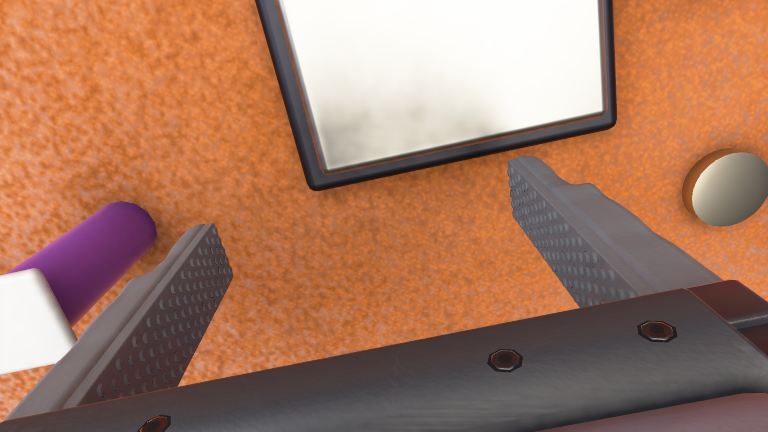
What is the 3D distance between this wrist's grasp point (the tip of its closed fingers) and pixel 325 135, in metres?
0.039

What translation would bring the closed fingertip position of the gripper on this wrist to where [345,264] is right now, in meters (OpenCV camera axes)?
(-0.012, 0.022, 0.056)

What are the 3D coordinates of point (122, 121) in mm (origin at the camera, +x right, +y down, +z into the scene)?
(-115, -41, 214)

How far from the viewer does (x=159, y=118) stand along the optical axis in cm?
21.4

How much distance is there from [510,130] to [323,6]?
86 mm

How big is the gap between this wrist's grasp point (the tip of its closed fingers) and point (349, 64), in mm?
60

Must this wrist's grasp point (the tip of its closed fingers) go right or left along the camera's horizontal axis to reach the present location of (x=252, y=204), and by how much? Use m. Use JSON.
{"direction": "left", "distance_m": 0.055}

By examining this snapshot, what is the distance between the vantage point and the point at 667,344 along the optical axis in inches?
2.49

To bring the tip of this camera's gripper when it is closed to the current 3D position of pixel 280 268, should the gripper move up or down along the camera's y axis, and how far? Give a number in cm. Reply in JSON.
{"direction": "down", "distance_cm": 2.4}

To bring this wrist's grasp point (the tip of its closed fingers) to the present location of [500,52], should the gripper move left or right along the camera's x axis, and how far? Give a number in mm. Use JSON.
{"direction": "right", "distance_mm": 51}

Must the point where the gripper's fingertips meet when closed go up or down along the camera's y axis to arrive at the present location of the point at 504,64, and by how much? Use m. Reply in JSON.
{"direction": "up", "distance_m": 0.060}

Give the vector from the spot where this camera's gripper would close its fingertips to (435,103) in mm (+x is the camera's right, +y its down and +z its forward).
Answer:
(27, -46, 6)

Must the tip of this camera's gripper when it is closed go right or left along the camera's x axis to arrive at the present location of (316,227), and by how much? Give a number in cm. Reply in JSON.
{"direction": "left", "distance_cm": 2.5}

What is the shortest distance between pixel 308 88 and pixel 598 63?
11.2cm

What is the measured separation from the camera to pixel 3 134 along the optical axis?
21.4cm

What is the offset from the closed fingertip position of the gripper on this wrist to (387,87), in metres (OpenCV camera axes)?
(0.008, -0.051, 0.004)

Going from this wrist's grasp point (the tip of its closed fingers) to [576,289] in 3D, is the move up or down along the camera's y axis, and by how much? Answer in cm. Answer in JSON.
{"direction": "down", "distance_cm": 1.8}

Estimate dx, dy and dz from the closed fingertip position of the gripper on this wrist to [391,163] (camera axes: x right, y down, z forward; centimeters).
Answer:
(1.0, -2.5, 2.8)

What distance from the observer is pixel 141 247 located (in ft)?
0.713

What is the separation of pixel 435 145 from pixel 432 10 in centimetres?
5.1
